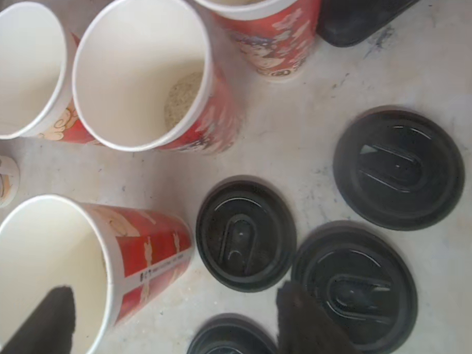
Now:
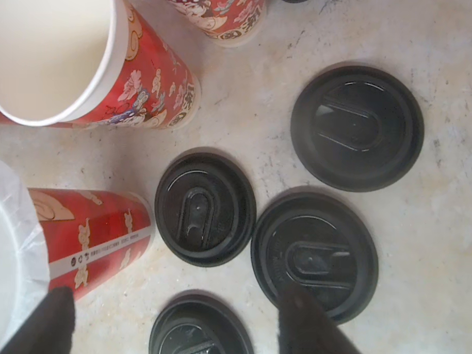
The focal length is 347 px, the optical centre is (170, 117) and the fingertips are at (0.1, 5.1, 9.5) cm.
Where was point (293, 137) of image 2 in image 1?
[335, 172]
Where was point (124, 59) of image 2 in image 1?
[208, 96]
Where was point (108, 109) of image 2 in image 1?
[185, 139]
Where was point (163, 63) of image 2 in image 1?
[228, 99]
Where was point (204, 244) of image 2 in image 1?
[246, 270]
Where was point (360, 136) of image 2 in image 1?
[403, 177]
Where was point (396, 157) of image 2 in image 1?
[438, 200]
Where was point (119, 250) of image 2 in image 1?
[170, 268]
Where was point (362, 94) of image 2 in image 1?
[406, 138]
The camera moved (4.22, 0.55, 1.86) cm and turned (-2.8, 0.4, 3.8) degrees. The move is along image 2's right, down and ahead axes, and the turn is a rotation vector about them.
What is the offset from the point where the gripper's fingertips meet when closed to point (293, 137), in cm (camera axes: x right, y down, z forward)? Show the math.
In image 1: (335, 172)
Lens distortion: small
Corrected for the turn = (335, 172) rotated by (2.8, -0.4, -3.8) degrees = (334, 144)
Parallax in x = 334 − 293 = 41 px
Pixels from centre = 334 − 170 = 164 px
Depth = (focal length × move right − pixels from centre × move ahead) / parallax = (347 × 4.22 − 164 × 1.86) / 41 = (1464.34 − 305.04) / 41 = 1159.3 / 41 = 28.3 cm
Right of the camera = (x − centre x) × depth / focal length = (293 − 170) × 28.3 / 347 = 10.0 cm
Down from the camera = (y − centre y) × depth / focal length = (137 − 117) × 28.3 / 347 = 1.6 cm
From the fingertips = (right, down, depth) − fingertips = (10.0, 1.6, 28.3) − (0.1, 5.1, 9.5) = (9.9, -3.5, 18.8) cm
Between the fingers? no
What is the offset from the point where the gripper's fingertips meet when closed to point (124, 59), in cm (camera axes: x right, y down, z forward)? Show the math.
In image 1: (208, 96)
Lens distortion: small
Corrected for the turn = (208, 96) rotated by (2.8, -0.4, -3.8) degrees = (204, 77)
Parallax in x = 204 − 124 = 80 px
Pixels from centre = 204 − 170 = 34 px
Depth = (focal length × move right − pixels from centre × move ahead) / parallax = (347 × 4.22 − 34 × 1.86) / 80 = (1464.34 − 63.24) / 80 = 1401.1 / 80 = 17.5 cm
Right of the camera ≈ -2.4 cm
Down from the camera ≈ -2.7 cm
From the fingertips = (right, down, depth) − fingertips = (-2.4, -2.7, 17.5) − (0.1, 5.1, 9.5) = (-2.5, -7.8, 8.0) cm
Between the fingers? no
